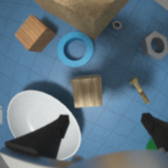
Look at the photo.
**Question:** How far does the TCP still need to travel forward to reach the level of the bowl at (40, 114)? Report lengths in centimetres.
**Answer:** 7

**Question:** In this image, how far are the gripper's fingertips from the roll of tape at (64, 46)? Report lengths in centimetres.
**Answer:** 11

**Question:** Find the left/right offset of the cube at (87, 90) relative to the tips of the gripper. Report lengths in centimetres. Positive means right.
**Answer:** -2

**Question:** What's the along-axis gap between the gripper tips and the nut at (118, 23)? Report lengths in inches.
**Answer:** 3

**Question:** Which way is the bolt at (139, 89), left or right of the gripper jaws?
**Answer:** right

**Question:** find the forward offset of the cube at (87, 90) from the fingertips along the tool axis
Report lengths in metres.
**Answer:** 0.03

